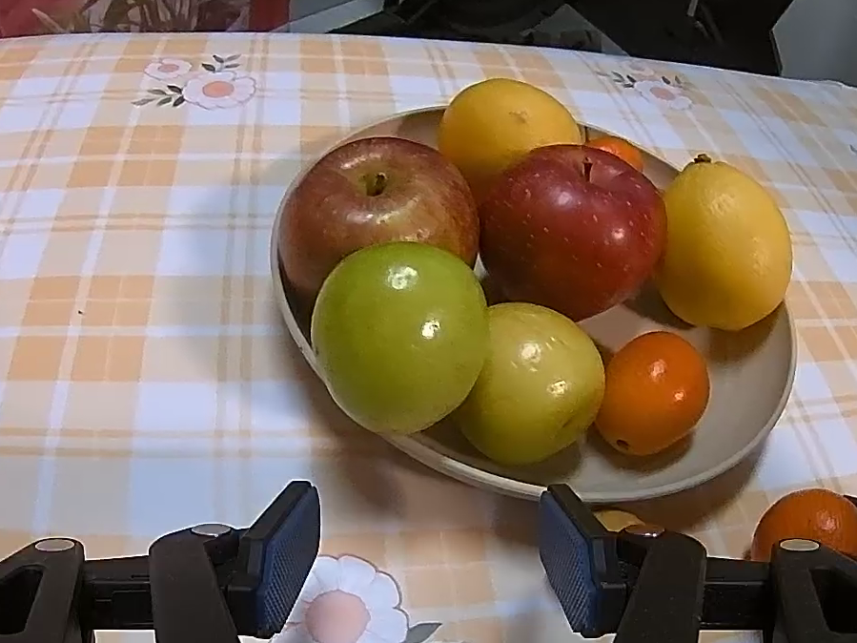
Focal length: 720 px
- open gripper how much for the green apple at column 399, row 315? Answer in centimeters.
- It measures about 4.4 centimeters.
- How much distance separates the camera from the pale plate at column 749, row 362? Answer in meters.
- Roughly 0.251 meters.
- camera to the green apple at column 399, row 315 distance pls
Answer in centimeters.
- It's roughly 16.9 centimeters from the lens.
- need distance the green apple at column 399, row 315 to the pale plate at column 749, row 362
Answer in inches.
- The distance is about 6.1 inches.
